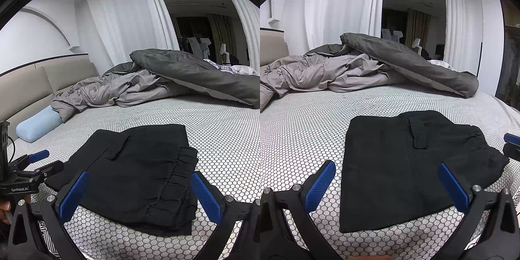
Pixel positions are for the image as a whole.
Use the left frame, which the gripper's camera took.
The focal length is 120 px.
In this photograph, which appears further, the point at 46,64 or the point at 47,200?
the point at 46,64

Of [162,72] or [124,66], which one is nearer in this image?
[162,72]

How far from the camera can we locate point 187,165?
0.21 meters

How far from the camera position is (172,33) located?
55.03 inches

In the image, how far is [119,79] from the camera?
0.92 meters

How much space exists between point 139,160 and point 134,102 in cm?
61.4

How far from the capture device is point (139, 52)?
3.420 feet

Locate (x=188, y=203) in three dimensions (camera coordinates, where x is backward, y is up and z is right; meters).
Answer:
(-0.152, -0.114, 0.090)

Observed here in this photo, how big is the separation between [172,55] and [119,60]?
1296 mm

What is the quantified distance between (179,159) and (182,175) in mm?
38

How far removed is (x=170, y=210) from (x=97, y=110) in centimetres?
87.9

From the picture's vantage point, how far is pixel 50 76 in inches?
51.22

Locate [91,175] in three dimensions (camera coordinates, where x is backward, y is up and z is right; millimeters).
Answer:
(-265, -104, -92)

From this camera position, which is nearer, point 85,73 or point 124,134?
point 124,134

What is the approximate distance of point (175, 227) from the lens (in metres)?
0.12

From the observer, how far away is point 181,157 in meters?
0.23

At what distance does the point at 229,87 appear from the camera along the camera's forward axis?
0.41 metres

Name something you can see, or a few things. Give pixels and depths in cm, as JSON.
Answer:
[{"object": "pale blue pillow", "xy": [38, 126], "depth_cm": 76.6}, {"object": "gathered waistband", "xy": [174, 180], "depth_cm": 18.7}]
